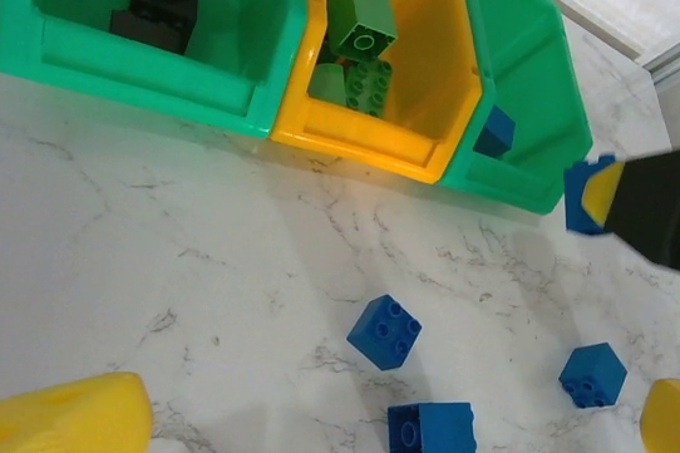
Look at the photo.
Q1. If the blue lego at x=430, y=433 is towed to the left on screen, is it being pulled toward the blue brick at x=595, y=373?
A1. no

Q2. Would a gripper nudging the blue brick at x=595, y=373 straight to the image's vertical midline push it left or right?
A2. left

